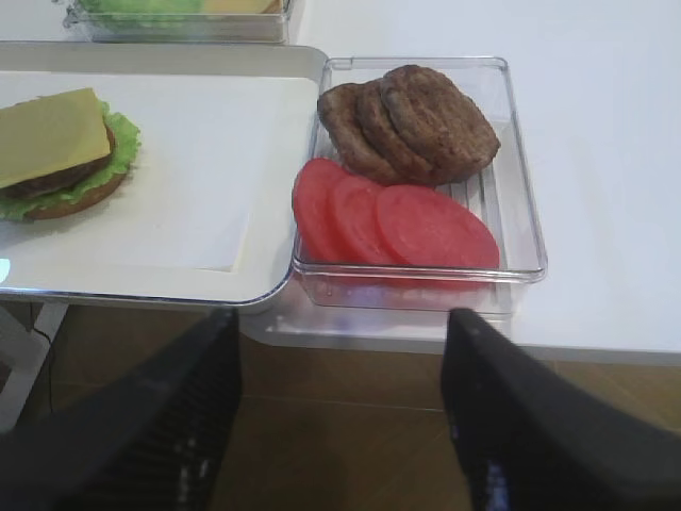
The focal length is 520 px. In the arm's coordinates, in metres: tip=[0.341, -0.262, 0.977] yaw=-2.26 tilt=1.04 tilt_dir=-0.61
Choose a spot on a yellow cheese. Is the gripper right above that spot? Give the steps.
Yellow cheese: pixel (50, 133)
Spot straight below the gripper: (380, 495)
Offset right in the image ≈ -0.207 m
Offset up in the image ≈ 0.213 m
Image right, in the arm's axes = (cos(yaw), sin(yaw)) = (cos(-2.26), sin(-2.26)) = (-0.636, -0.772)
Image up, in the arm's axes = (-sin(yaw), cos(yaw)) = (0.772, -0.636)
Move = offset right · image right + offset up · image up = -0.207 · (-0.636, -0.772) + 0.213 · (0.772, -0.636) = (0.296, 0.024) m
New position = tip + move = (0.341, -0.262) + (0.296, 0.024) = (0.637, -0.238) m
Distance to move = √(0.296² + 0.024²) = 0.297 m
Lined up (within 0.02 m)? 0.297 ≥ 0.02, so no
